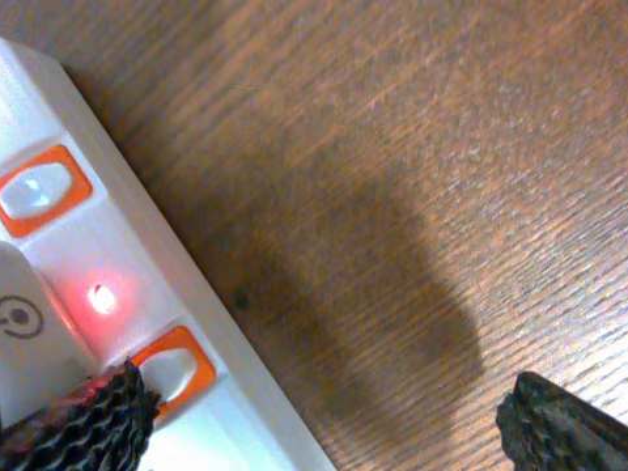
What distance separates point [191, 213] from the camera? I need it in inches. 4.9 in.
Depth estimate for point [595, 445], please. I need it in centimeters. 6.2 cm.
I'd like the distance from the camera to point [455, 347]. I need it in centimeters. 11.0 cm.
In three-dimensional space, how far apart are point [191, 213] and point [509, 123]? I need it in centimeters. 8.9 cm.
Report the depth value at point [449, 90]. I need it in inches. 4.2 in.
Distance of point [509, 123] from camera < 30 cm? Yes.
